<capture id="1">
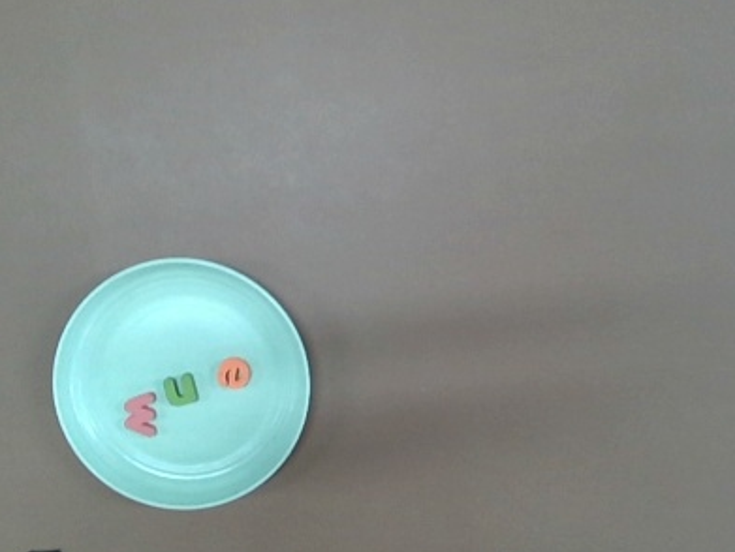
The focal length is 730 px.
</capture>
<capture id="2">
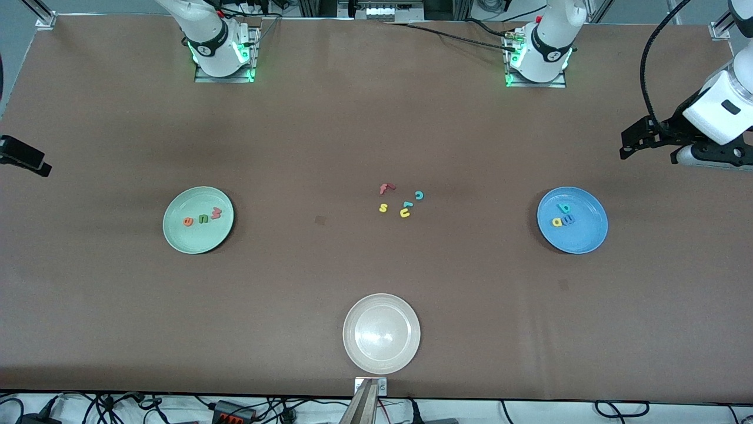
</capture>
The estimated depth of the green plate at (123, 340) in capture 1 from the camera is 567 mm.
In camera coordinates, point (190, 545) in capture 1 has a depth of 582 mm.
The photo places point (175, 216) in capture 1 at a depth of 569 mm.
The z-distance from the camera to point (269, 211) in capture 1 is 573 mm.
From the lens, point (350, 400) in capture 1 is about 579 mm away.
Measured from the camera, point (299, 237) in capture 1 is 575 mm away.
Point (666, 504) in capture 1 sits 601 mm from the camera.
